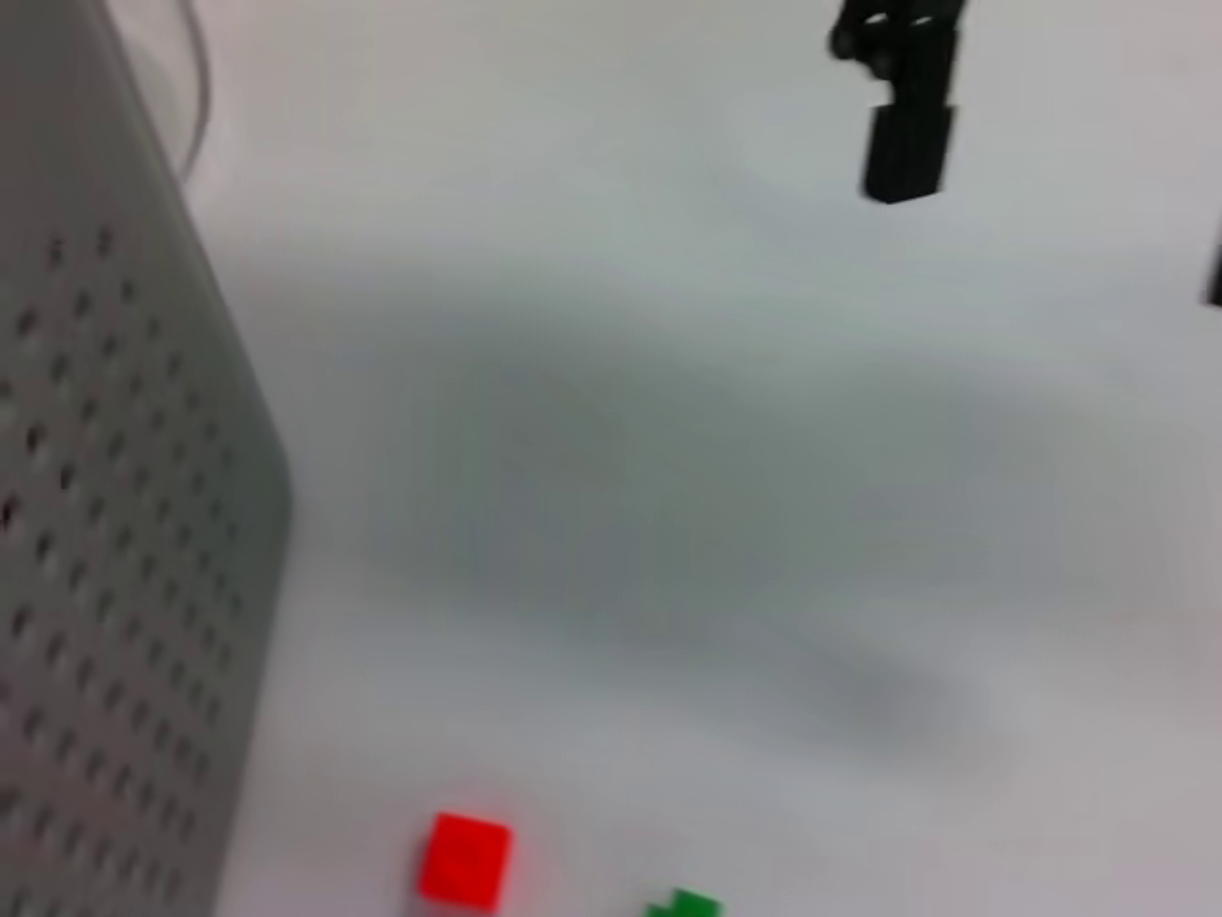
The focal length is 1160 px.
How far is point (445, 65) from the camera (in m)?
0.353
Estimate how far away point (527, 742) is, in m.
0.252
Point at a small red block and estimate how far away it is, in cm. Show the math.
Pixel: (468, 849)
Edges: (424, 852), (504, 871)
Size in pixels = √((504 - 424)² + (871 - 852)²) = 82 px
Real size ≈ 1.7 cm
Depth = focal length × real size / size in pixels = 1160 × 1.7 / 82 = 24.0 cm
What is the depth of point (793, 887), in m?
0.237
